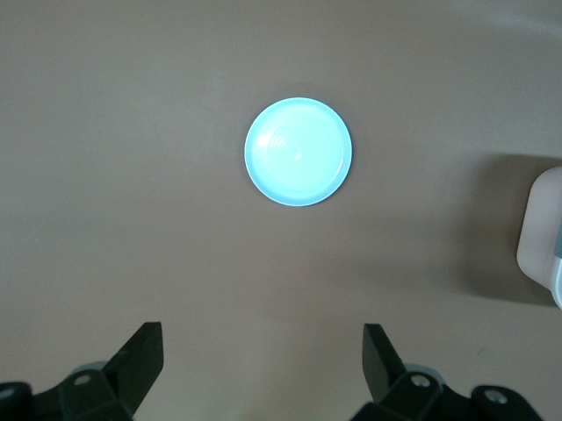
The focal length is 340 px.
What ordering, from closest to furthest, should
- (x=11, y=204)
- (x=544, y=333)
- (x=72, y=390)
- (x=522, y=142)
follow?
1. (x=72, y=390)
2. (x=522, y=142)
3. (x=544, y=333)
4. (x=11, y=204)

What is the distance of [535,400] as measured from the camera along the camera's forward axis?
24.74 inches

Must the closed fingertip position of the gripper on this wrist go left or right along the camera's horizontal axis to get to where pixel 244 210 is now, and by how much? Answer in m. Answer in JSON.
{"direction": "left", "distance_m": 0.062}

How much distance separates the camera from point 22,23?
61.5 cm

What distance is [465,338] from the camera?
2.047ft

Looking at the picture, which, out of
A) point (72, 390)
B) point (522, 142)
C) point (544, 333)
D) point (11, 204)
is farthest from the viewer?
point (11, 204)

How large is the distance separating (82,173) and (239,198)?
30.7 centimetres

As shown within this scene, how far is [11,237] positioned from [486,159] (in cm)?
90.7

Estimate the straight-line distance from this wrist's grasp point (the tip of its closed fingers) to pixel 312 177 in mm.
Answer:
464

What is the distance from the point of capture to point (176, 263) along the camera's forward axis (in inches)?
25.63

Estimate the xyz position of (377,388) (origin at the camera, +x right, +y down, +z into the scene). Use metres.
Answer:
(0.035, 0.065, 0.127)

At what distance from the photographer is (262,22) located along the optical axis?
1.904 feet

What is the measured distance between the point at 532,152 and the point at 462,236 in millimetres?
181

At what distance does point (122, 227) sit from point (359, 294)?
1.531 ft

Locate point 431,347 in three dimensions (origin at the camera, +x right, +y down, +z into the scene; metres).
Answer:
(0.276, 0.250, 0.631)

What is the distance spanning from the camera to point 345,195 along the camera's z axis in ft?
2.00

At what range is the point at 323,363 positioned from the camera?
2.143 feet

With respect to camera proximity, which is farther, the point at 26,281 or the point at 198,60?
the point at 26,281

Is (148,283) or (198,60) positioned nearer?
(198,60)

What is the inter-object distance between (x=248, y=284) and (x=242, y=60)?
406mm

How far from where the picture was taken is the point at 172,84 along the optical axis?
60.7 cm

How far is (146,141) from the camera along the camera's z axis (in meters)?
0.62

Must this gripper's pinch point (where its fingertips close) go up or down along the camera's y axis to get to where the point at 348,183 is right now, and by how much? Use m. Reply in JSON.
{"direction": "up", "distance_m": 0.117}

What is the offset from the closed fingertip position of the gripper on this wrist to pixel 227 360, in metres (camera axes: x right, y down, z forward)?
(-0.100, 0.226, 0.505)

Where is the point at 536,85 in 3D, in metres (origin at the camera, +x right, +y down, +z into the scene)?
(0.419, -0.213, 0.558)

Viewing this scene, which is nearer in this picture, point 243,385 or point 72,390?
point 72,390

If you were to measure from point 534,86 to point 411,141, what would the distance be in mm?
214
